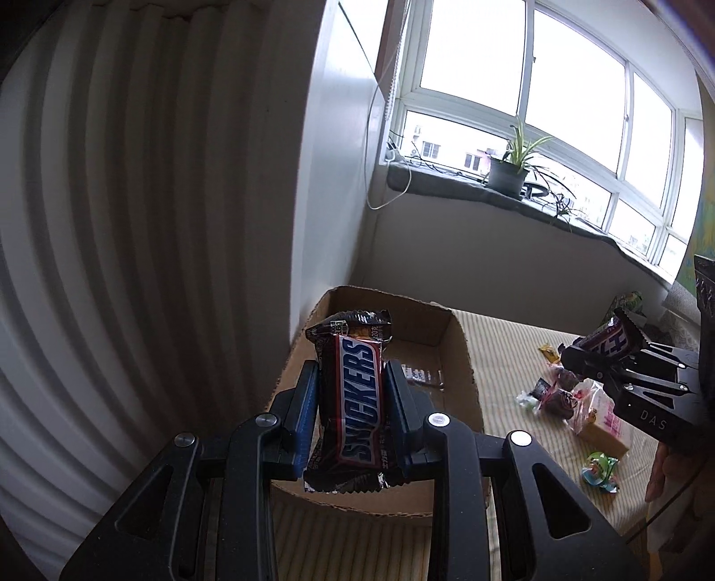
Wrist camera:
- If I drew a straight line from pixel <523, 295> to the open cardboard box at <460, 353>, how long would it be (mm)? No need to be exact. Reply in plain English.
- Straight-line distance, pixel <523, 295> to the open cardboard box at <460, 353>: 731 mm.
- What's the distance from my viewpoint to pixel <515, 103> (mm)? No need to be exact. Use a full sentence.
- Pixel <515, 103> is at a depth of 1065 mm.
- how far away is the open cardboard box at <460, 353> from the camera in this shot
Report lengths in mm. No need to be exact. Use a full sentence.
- The open cardboard box at <460, 353> appears at a camera distance of 283 mm.
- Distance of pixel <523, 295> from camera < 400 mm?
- Nope.
